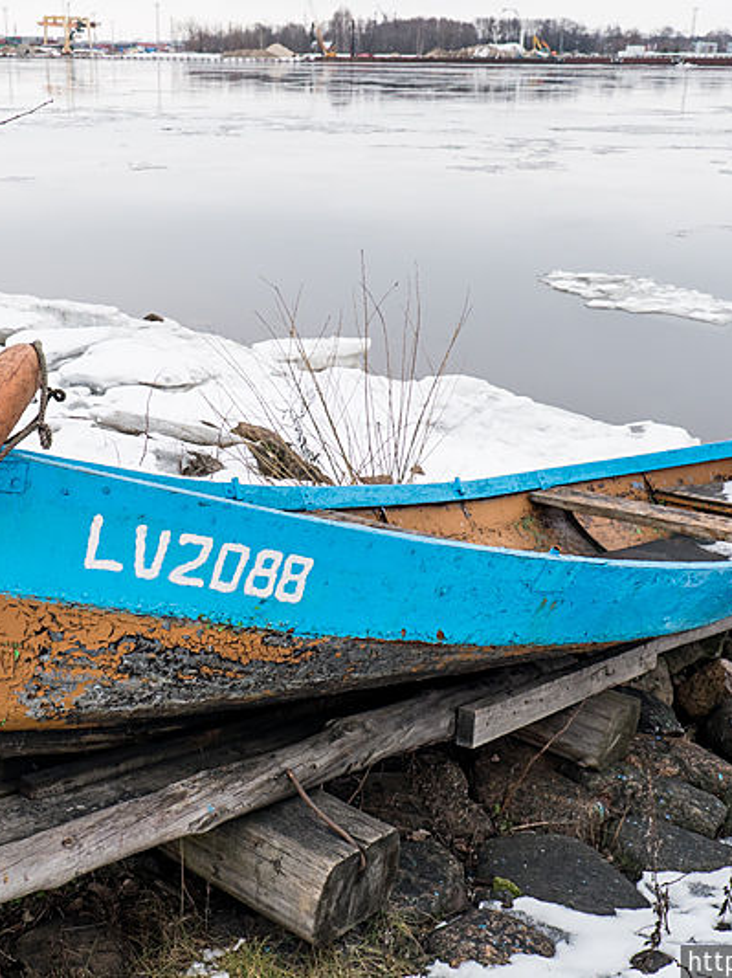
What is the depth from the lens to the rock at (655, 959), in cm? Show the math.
Edge pixels: (632, 969), (666, 952)
Actual span parallel to the image plane: about 10.3 cm
Span in pixels = sqrt((666 - 632)^2 + (969 - 952)^2) = 38 px
Focal length: about 1060 px
Depth = focal length * actual span / span in pixels = 1060 * 10.3 / 38 = 287.3 cm
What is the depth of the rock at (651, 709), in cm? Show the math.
Edge pixels: (617, 689), (684, 735)
Actual span parallel to the image plane: about 32.6 cm
Span in pixels = sqrt((684 - 617)^2 + (735 - 689)^2) = 81 px
Depth = focal length * actual span / span in pixels = 1060 * 32.6 / 81 = 426.6 cm
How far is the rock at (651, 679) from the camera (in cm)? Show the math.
Edge pixels: (630, 687), (664, 658)
Actual span parallel to the image plane: about 18.6 cm
Span in pixels = sqrt((664 - 630)^2 + (687 - 658)^2) = 45 px
Depth = focal length * actual span / span in pixels = 1060 * 18.6 / 45 = 438.1 cm
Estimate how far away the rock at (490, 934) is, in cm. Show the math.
Edge pixels: (426, 943), (554, 940)
Actual span parallel to the image plane: about 35.3 cm
Span in pixels = sqrt((554 - 426)^2 + (943 - 940)^2) = 128 px
Depth = focal length * actual span / span in pixels = 1060 * 35.3 / 128 = 292.3 cm
